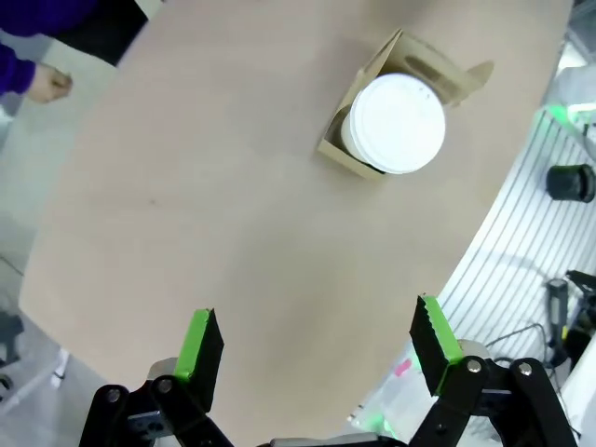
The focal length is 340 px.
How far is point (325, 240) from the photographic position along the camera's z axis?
46.2cm

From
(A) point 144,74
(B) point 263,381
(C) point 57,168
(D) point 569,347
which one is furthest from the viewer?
(C) point 57,168

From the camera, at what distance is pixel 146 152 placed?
0.44 metres

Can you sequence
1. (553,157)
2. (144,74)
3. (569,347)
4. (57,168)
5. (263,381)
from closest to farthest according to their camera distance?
(144,74) < (263,381) < (553,157) < (569,347) < (57,168)

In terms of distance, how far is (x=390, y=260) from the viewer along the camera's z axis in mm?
468

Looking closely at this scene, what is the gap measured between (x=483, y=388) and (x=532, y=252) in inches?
28.28

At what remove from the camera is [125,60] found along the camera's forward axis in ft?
1.39

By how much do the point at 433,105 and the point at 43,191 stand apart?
5.605 feet

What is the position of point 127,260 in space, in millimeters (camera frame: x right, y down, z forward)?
(-253, 47, 457)

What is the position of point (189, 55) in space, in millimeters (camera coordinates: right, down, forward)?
(-156, -249, 426)

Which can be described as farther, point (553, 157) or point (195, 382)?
point (553, 157)

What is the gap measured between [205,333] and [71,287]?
1.575 ft

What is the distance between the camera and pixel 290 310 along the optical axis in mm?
472

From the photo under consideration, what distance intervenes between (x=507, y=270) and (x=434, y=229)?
31.6 centimetres

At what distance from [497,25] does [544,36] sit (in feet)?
0.39

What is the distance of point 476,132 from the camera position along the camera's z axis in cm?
45.0

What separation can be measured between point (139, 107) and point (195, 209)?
17.5cm

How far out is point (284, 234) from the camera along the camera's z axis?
0.46 meters

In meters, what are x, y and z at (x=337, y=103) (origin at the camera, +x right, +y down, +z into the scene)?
(0.055, -0.171, 0.441)

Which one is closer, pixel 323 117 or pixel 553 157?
pixel 323 117

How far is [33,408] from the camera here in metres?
1.49

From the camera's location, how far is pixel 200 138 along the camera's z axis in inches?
17.36

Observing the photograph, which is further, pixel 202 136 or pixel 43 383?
pixel 43 383
